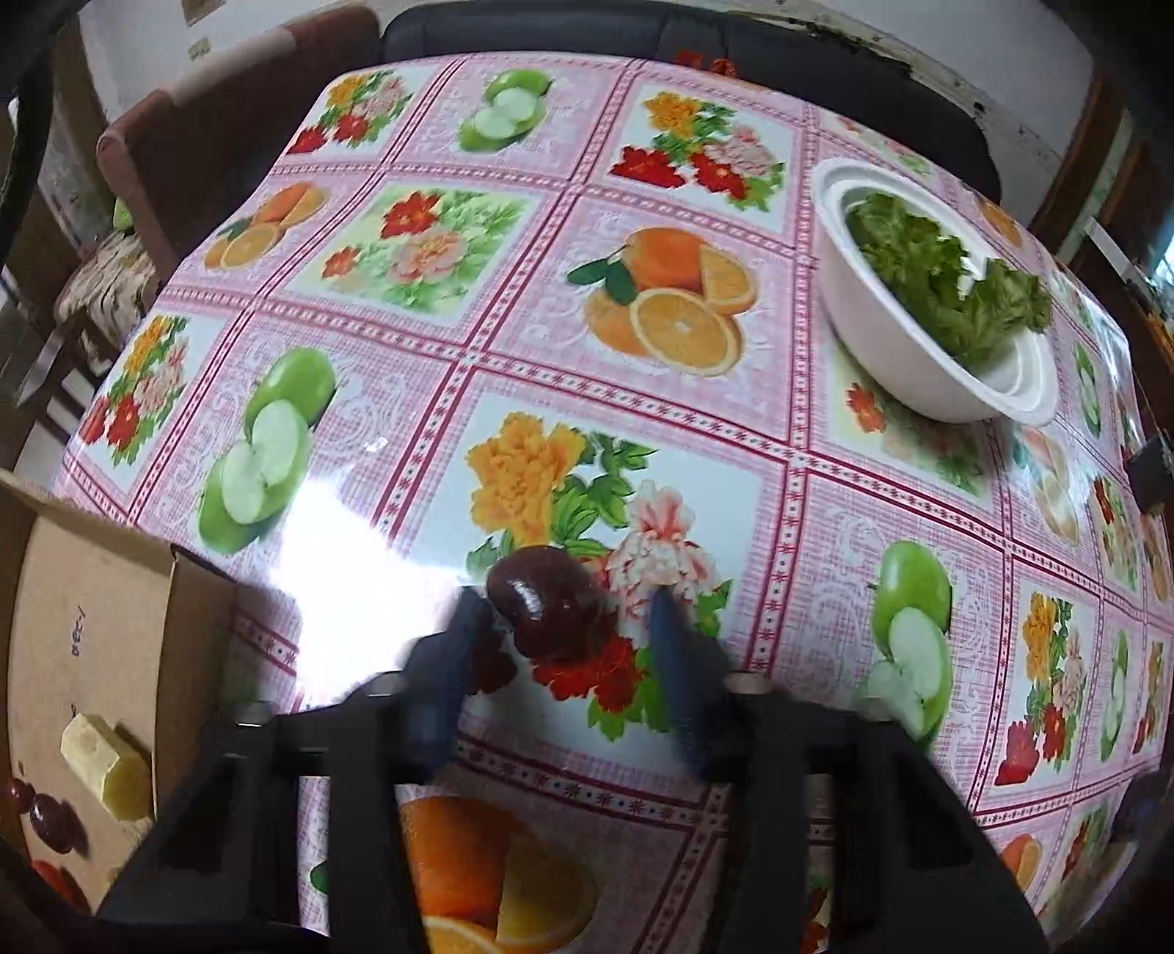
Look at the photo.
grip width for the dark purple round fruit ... 2.4 cm
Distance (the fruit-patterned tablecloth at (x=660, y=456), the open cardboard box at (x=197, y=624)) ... 15.7 cm
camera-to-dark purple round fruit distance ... 10.5 cm
